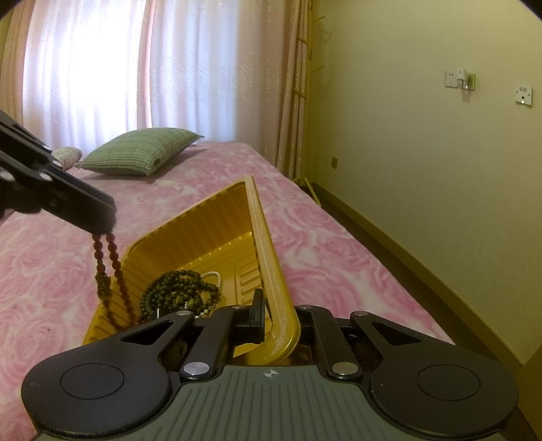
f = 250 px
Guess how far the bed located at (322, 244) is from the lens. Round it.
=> 0.4 metres
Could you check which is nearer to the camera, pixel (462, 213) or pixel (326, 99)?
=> pixel (462, 213)
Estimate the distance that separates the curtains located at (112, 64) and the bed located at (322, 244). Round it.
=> 2.0 metres
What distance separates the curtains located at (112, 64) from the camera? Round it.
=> 1.3 metres
